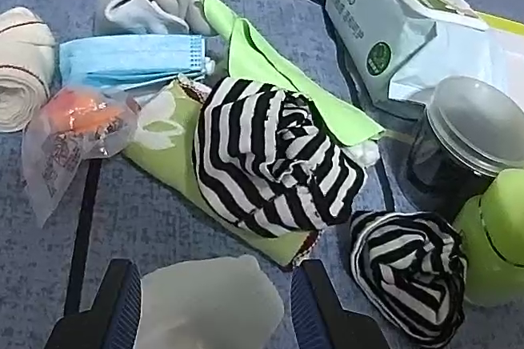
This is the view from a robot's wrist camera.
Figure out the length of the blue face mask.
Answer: Best guess, 3.3 inches.
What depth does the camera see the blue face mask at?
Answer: It's roughly 10.5 inches from the lens.
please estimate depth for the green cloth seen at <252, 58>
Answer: About 10.1 inches from the camera.
